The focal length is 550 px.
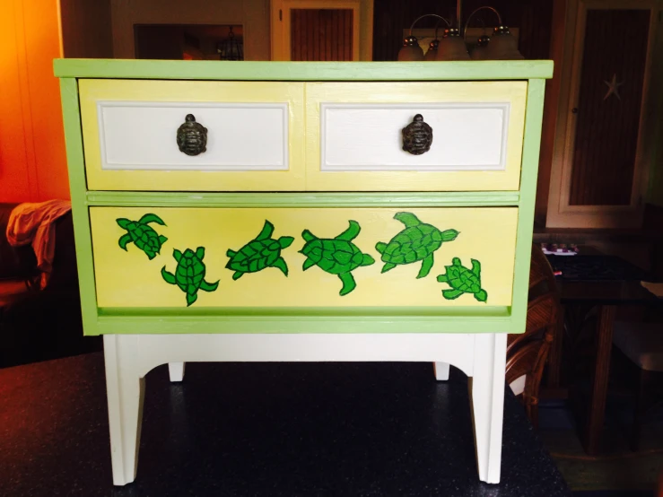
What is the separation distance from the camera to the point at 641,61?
11.7 ft

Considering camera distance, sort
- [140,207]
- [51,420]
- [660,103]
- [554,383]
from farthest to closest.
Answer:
[660,103]
[554,383]
[51,420]
[140,207]

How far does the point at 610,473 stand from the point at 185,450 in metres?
2.13

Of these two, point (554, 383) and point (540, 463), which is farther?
point (554, 383)

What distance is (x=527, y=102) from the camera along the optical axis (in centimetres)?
71

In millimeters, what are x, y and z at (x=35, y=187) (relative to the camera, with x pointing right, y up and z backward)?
(-2056, 421, -3852)

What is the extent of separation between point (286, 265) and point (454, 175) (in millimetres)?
252

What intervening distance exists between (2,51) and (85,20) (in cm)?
57

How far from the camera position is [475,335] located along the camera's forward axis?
0.79 metres

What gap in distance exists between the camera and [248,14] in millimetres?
4133

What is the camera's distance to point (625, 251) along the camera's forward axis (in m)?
3.77

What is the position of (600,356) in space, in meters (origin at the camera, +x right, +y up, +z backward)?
(1.13, -0.45, -2.32)

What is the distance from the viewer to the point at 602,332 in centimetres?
229

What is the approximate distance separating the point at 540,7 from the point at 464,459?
4004 millimetres

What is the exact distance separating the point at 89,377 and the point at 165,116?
66cm

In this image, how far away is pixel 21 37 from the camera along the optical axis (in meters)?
3.61

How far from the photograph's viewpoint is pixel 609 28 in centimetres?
352

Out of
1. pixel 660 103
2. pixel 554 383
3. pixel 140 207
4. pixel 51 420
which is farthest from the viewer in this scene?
pixel 660 103

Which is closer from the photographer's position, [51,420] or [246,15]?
[51,420]

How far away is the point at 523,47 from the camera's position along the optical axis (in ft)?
13.5

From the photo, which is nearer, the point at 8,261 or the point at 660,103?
the point at 8,261

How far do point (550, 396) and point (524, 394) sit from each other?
919mm

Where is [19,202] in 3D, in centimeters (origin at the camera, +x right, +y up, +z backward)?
(-209, 31, -372)
